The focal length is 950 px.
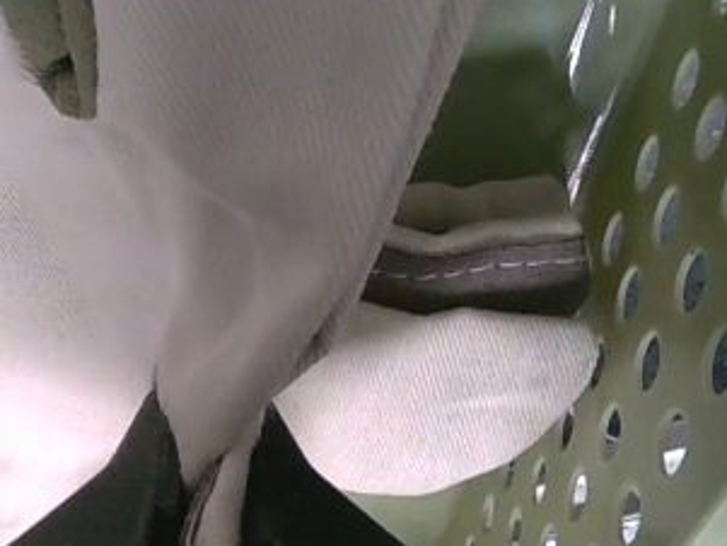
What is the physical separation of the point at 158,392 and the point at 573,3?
0.311 ft

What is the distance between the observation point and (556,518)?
0.179 m

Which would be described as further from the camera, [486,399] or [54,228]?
[486,399]

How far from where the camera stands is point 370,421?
0.570 ft

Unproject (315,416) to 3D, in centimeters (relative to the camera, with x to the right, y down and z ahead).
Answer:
(-0.9, 2.6, 17.1)

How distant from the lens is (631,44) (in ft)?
0.552

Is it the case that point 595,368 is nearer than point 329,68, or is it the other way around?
point 329,68

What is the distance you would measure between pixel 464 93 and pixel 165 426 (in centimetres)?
8.8

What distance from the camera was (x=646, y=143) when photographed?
161mm

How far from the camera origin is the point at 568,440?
178 millimetres

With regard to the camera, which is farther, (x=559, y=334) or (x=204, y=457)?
(x=559, y=334)

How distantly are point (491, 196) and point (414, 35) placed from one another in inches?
2.85

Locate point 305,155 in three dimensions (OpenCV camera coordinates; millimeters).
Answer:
(-7, -13, 104)

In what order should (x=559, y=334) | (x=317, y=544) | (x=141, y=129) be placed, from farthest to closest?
(x=559, y=334) > (x=141, y=129) > (x=317, y=544)

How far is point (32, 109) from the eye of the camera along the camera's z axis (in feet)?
0.370

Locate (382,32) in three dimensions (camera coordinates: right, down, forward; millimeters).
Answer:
(2, -24, 97)

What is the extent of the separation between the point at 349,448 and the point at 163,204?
0.077 m

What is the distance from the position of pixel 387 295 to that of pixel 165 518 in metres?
0.075

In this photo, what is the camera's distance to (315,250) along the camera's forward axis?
108 millimetres

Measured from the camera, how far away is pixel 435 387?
168 mm

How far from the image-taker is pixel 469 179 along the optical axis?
0.614 feet

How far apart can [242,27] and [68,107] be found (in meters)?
0.028

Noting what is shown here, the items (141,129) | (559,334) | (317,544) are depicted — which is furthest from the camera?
(559,334)
